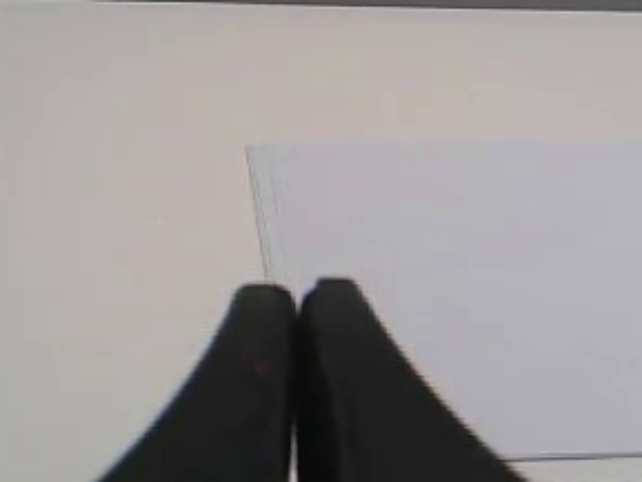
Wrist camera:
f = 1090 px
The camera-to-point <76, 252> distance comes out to forty-six centimetres.
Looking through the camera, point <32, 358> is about forty-one centimetres away.
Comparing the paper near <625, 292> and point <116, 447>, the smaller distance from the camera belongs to point <116, 447>.
